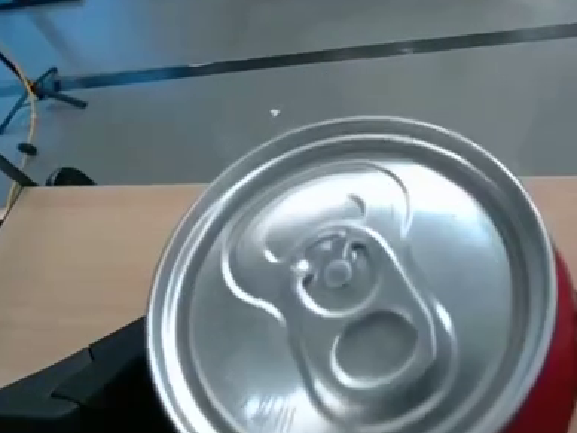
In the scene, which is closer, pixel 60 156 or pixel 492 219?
pixel 492 219

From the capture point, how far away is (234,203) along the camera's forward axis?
0.088 meters

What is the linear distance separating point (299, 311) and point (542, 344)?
0.035 meters

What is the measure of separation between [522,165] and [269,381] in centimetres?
145.8

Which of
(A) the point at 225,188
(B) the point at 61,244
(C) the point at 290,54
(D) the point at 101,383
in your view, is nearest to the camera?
(D) the point at 101,383

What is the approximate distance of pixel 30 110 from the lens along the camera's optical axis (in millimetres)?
2254

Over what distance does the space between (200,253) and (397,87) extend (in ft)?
5.563

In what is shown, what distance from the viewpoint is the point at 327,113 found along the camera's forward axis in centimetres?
169.5

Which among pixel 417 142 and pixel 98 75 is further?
pixel 98 75

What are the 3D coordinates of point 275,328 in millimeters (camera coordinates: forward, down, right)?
(75, 17, -2)

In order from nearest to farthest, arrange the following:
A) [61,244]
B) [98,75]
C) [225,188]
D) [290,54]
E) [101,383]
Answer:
[101,383], [225,188], [61,244], [290,54], [98,75]

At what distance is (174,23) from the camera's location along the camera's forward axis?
232.9cm

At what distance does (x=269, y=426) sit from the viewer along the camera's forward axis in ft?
0.221

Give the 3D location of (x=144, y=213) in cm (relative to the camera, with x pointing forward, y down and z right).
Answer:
(25.5, -0.1, -7.1)

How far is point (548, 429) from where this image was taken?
0.220ft

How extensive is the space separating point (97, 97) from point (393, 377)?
2.321 metres

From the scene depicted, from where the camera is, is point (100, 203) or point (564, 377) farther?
point (100, 203)

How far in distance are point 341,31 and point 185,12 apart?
841mm

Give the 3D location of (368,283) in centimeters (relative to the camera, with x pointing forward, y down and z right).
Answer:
(7.4, 1.0, 1.2)

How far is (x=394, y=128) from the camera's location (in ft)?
0.282

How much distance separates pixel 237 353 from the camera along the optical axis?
75mm

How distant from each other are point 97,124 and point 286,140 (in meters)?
2.147

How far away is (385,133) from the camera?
3.42 inches
